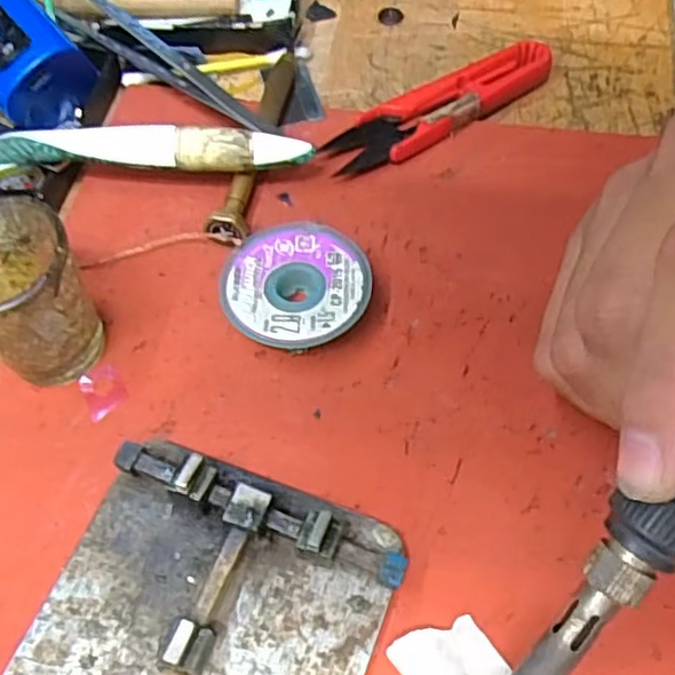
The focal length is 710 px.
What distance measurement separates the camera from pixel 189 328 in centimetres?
22.0

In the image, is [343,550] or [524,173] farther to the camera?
[524,173]

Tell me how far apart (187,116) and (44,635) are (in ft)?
0.598

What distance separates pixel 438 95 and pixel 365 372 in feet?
0.382

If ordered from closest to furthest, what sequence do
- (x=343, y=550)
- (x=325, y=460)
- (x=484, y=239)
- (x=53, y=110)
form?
(x=343, y=550)
(x=325, y=460)
(x=484, y=239)
(x=53, y=110)

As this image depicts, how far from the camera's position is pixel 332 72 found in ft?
0.931

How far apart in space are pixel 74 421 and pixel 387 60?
186mm

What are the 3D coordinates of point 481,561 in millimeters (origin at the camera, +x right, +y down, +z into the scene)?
(37, 58, 182)

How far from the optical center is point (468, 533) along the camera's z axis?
186mm

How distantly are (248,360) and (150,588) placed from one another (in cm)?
7.0

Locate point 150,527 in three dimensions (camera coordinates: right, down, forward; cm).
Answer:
(-4.9, 5.0, 18.5)

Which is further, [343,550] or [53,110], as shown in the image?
[53,110]

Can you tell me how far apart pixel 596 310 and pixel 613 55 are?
0.185 m

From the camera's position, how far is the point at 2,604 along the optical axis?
0.179 m

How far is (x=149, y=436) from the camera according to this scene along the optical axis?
0.202 m

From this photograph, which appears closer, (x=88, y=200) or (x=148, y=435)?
(x=148, y=435)

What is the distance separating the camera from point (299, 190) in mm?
247

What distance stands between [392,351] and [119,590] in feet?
0.329

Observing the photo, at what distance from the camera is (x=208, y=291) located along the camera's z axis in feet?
0.746

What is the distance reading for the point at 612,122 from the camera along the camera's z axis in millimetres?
268

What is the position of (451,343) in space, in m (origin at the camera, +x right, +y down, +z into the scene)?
(0.035, 0.002, 0.215)

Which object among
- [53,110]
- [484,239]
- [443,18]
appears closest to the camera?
[484,239]

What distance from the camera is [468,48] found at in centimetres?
28.9
